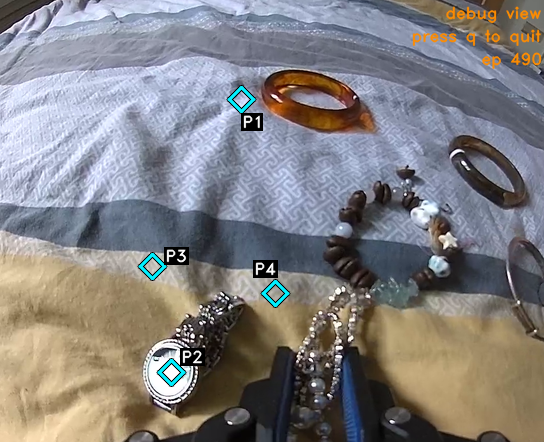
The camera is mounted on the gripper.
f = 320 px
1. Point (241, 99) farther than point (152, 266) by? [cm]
8.4cm
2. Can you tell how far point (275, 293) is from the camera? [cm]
12.4cm
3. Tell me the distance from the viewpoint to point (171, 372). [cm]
9.6cm
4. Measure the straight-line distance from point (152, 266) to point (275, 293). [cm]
5.3cm
